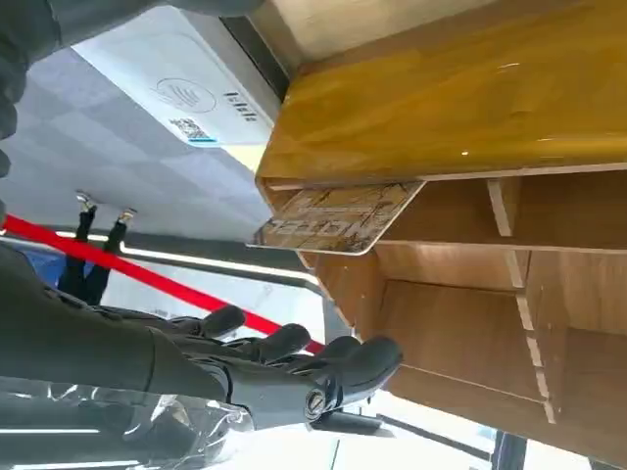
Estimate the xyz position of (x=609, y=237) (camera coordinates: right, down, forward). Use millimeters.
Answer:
(87, 1, 129)

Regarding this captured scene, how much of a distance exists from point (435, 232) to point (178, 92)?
0.140 m

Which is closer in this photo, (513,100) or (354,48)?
(513,100)

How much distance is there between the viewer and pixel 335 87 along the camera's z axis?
18.3 centimetres

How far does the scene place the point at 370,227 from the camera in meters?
0.128

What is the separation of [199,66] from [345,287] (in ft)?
0.451

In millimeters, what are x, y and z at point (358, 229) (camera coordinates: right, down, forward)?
(13, -2, 131)

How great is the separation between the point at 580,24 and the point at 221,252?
164.43 inches

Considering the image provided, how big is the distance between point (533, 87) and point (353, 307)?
153 mm

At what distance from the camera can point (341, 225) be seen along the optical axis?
13.7cm

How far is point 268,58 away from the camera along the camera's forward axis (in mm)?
196

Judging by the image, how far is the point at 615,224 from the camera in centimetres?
13.0

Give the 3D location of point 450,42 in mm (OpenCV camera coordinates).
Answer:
(49, -70, 156)

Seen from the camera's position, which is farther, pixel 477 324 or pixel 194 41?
pixel 477 324

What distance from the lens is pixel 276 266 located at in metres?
3.685

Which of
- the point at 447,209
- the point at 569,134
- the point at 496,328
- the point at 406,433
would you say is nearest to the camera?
the point at 569,134

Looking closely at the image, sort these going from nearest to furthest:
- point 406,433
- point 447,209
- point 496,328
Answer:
point 447,209 < point 496,328 < point 406,433

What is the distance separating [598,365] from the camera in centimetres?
21.8

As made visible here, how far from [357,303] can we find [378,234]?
5.28 inches

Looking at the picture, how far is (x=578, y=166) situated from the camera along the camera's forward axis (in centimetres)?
11.4

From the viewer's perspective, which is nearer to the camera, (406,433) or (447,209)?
(447,209)

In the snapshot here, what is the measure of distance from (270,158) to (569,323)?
17.9 cm

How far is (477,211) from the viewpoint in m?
0.159
